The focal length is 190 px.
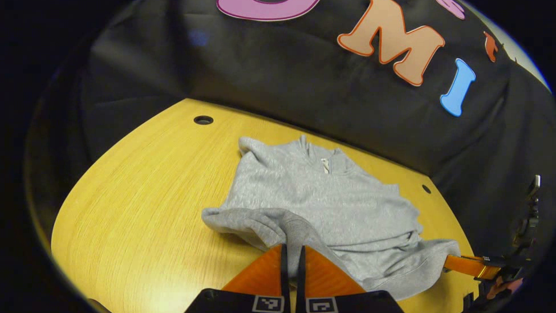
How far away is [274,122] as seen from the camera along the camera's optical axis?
55.0 cm

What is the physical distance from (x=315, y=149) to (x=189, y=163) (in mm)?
310

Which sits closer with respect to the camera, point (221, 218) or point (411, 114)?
point (221, 218)

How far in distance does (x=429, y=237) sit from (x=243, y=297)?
47.7 cm

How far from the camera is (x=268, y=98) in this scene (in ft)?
1.664

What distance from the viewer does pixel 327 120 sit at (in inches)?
21.14

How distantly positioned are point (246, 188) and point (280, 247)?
0.139 metres

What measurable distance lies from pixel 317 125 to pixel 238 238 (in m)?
0.445

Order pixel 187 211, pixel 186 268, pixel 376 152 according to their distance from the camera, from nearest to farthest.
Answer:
pixel 186 268 < pixel 187 211 < pixel 376 152

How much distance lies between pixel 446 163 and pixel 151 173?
1.028 metres

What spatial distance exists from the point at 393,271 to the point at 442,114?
636 millimetres

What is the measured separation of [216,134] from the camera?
0.411 m

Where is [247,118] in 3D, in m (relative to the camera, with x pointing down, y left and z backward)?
(-0.129, 0.092, -0.527)

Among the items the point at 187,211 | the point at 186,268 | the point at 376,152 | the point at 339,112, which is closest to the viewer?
the point at 186,268

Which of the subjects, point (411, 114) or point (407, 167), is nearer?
point (411, 114)

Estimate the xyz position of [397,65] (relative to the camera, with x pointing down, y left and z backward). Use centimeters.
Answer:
(-32.0, -33.7, -39.2)

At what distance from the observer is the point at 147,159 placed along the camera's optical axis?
0.278 metres

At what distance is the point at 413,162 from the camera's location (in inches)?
23.10

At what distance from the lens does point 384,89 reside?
1.480 feet

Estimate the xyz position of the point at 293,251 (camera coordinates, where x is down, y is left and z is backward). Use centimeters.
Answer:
(8.4, -1.1, -12.4)

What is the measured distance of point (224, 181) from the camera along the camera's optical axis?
29.6 centimetres

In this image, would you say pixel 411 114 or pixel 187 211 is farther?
pixel 411 114

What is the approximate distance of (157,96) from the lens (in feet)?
1.509
